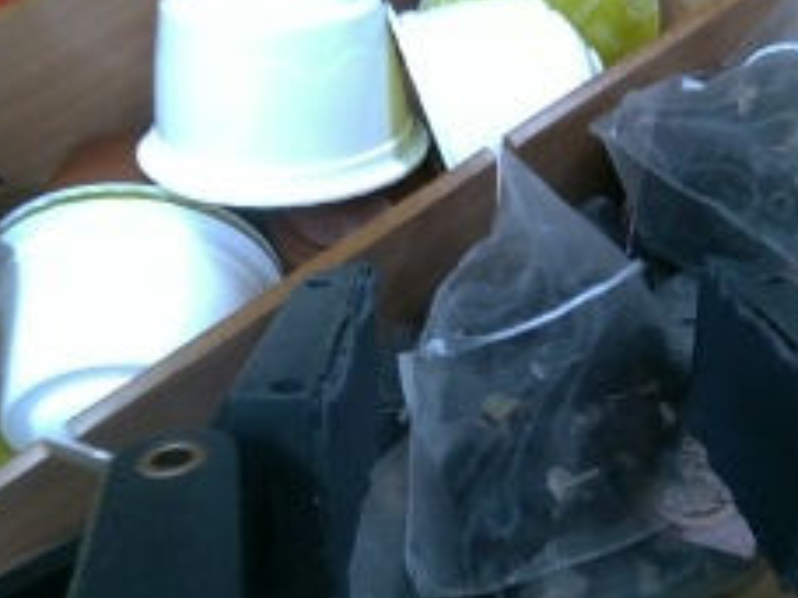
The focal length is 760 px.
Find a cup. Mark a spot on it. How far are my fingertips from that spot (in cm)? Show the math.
Where the fingertips would meet: pixel (531, 306), depth ≈ 11.2 cm
Cup: pixel (288, 131), depth ≈ 12.2 cm
Ahead = object depth − fingertip depth = 12.2 − 11.2 = 1.0 cm
Right of the fingertips ≈ -3.8 cm
Down from the fingertips ≈ -2.7 cm
Distance = √(ahead² + right² + down²) = √(1.0² + (-3.8)² + (-2.7)²) = 4.8 cm
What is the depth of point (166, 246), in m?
0.124
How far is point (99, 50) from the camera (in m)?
0.135
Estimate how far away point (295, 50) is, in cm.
11.9
